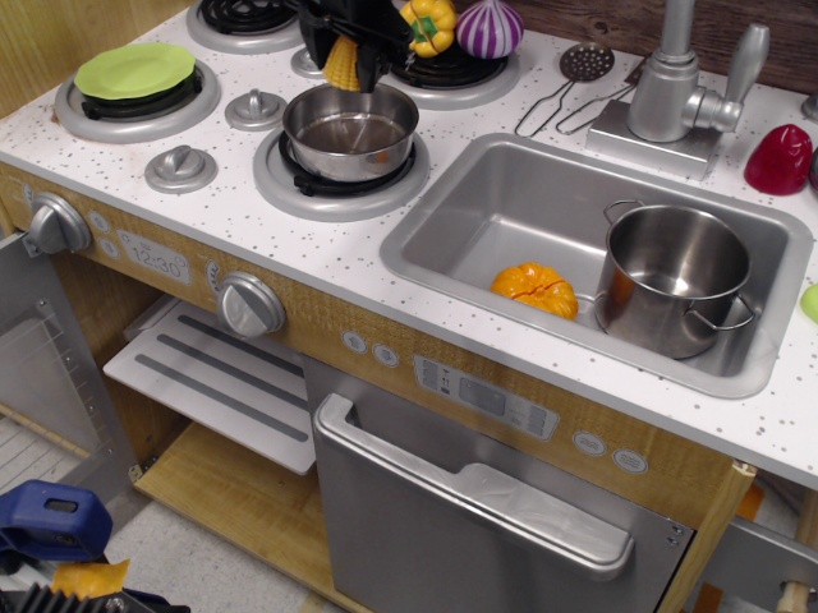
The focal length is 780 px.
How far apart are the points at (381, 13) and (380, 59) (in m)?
0.029
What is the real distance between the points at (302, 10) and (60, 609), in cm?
39.6
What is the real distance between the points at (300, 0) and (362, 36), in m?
0.051
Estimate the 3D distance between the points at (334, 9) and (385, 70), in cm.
7.2
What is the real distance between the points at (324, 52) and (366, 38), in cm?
5.5
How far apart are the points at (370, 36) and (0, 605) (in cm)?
39.5
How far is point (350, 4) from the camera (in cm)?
48.4
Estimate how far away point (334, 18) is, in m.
0.503
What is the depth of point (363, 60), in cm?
52.2
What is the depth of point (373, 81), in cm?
53.9
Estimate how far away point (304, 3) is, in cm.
52.2
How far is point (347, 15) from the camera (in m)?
0.497
